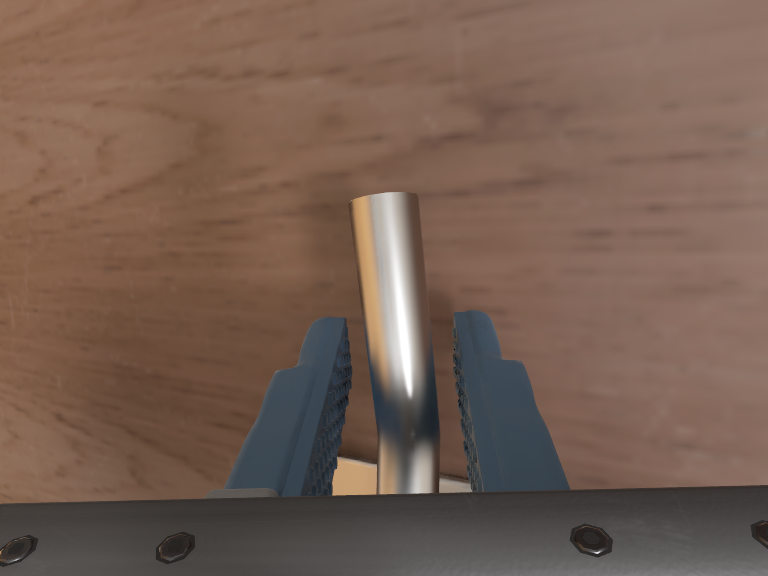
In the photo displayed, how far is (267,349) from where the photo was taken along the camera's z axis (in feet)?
0.739

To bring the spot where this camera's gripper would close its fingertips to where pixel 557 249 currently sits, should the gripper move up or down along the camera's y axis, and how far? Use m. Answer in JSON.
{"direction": "up", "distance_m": 0.028}

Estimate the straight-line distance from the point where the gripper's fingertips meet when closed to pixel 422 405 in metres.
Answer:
0.040

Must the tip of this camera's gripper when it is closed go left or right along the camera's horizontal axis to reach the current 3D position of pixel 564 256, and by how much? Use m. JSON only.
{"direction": "right", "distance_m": 0.049}

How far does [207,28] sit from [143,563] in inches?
8.13

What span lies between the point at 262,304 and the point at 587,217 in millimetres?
128

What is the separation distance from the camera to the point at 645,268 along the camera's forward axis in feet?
0.508

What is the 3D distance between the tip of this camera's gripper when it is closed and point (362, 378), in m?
0.047

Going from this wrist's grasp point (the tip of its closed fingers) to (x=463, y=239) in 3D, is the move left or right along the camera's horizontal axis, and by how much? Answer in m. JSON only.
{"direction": "right", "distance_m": 0.021}

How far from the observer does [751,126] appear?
13.9 centimetres

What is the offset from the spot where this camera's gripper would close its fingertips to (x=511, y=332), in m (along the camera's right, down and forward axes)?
(0.035, -0.002, 0.013)

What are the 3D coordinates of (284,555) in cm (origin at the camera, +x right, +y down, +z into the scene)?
(-1.2, 3.2, 6.6)

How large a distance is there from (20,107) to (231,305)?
165 millimetres

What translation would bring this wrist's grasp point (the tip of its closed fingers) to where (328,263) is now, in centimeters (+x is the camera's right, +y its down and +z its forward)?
(-2.6, -2.6, 4.2)

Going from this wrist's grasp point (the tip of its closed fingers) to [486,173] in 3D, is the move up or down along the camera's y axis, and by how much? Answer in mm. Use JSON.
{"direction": "up", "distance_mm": 52}

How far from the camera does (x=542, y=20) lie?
0.521 ft

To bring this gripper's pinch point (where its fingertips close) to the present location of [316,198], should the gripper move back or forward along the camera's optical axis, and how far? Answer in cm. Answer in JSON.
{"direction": "forward", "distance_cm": 4.1}

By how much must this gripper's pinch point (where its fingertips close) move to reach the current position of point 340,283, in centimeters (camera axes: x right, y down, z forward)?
(-2.1, -1.8, 4.1)

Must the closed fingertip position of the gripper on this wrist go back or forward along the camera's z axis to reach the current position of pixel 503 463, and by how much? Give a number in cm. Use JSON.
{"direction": "back", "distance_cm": 6.7}

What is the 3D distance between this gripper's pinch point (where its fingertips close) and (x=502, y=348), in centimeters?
3.6
